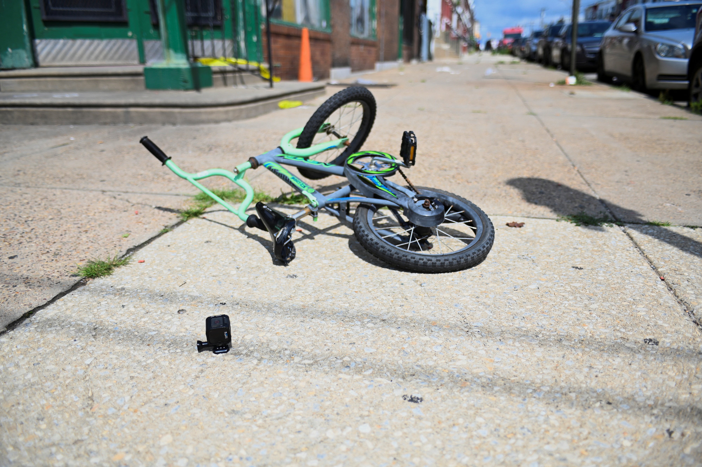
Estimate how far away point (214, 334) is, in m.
1.975
